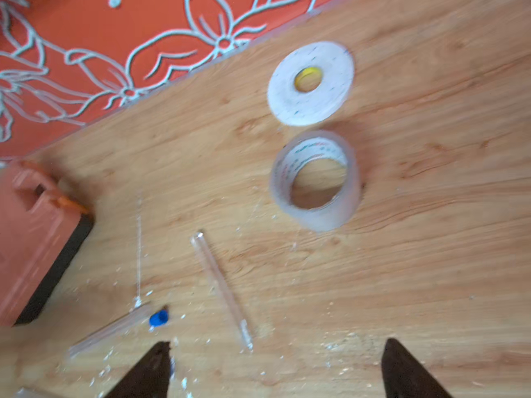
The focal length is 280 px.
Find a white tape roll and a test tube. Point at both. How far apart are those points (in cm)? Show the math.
White tape roll: pixel (315, 145), depth ≈ 31.6 cm
Test tube: pixel (197, 241), depth ≈ 37.4 cm
Difference across the image ≈ 18.8 cm
Depth difference = 37.4 - 31.6 = 5.8 cm
Total distance = sqrt(difference across the image^2 + depth difference^2) = sqrt(18.8^2 + 5.8^2) = 19.7 cm
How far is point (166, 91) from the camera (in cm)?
53.5
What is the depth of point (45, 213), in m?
0.446
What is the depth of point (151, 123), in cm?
51.6
